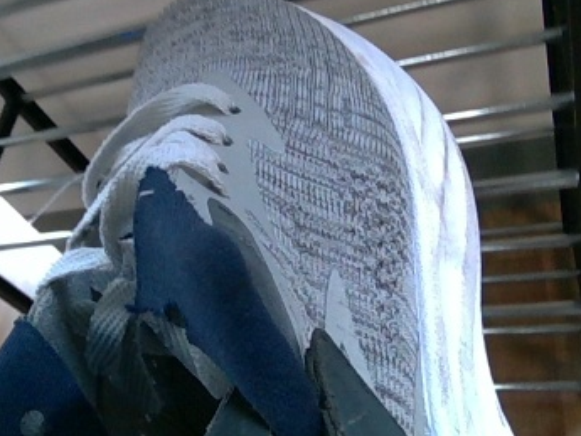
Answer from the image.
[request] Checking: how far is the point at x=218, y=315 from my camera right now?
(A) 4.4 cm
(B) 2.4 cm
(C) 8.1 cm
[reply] C
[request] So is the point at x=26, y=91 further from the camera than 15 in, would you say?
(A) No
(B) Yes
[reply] B
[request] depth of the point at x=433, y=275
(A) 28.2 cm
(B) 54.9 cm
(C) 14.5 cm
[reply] C
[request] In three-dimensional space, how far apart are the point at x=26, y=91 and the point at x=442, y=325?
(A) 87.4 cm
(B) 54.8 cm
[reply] B
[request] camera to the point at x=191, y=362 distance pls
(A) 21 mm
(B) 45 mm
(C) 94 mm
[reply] C
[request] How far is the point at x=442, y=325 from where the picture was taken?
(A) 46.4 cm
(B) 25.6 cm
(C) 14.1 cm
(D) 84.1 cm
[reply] C
